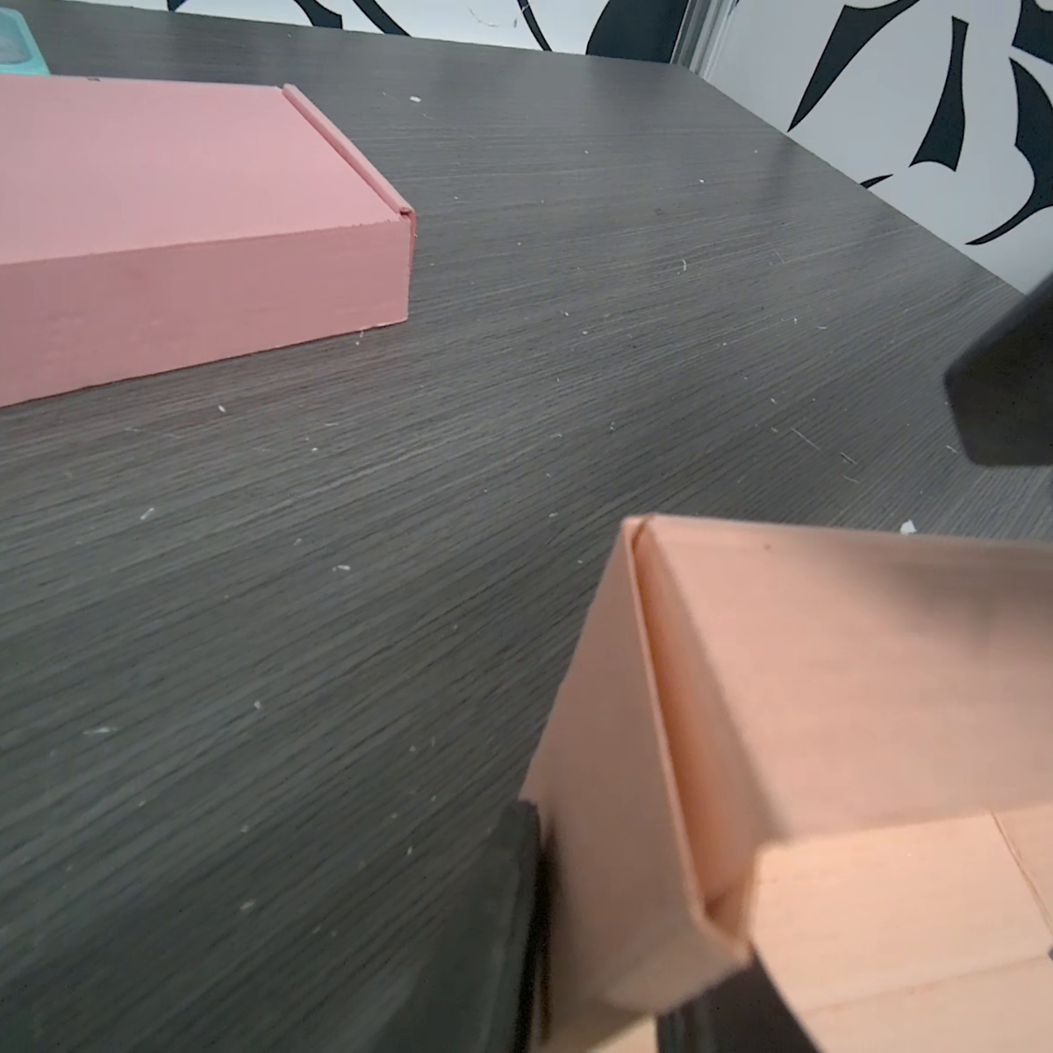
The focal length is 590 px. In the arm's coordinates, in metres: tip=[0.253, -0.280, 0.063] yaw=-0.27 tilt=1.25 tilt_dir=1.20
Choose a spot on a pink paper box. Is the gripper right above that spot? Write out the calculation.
Pink paper box: at (38, 235)
Spot straight below the gripper: (584, 843)
Gap right in the image ≈ -0.149 m
Gap up in the image ≈ 0.129 m
Image right, in the arm's axes = (cos(yaw), sin(yaw)) = (cos(-0.27), sin(-0.27)) = (0.964, -0.267)
Image up, in the arm's axes = (-sin(yaw), cos(yaw)) = (0.267, 0.964)
Move = gap right · image right + gap up · image up = -0.149 · (0.964, -0.267) + 0.129 · (0.267, 0.964) = (-0.109, 0.164) m
New position = tip + move = (0.253, -0.280) + (-0.109, 0.164) = (0.144, -0.116) m
Distance to move = √((-0.109)² + 0.164²) = 0.197 m
Lined up (within 0.02 m)? 0.197 ≥ 0.02, so no
